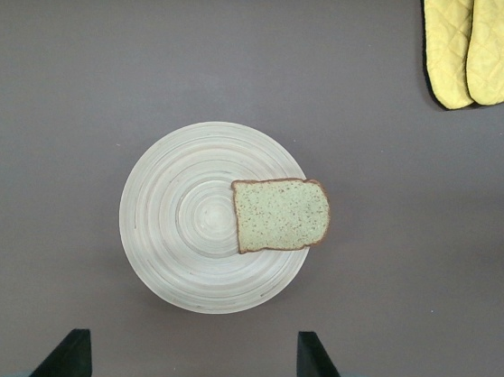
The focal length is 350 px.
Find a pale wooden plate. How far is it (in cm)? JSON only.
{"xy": [173, 224], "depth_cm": 56.0}
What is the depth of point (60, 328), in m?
0.58
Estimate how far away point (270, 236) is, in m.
0.54
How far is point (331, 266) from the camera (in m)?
0.59
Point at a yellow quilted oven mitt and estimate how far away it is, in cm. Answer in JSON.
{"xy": [463, 43], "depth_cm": 53.9}
